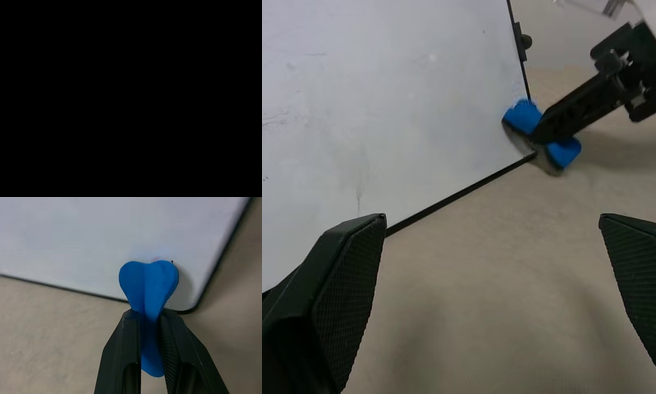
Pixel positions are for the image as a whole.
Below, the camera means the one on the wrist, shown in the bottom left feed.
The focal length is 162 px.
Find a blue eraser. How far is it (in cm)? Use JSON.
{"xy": [148, 285], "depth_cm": 9.0}
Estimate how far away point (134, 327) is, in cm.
7.2
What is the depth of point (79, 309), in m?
0.141
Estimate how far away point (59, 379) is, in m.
0.125
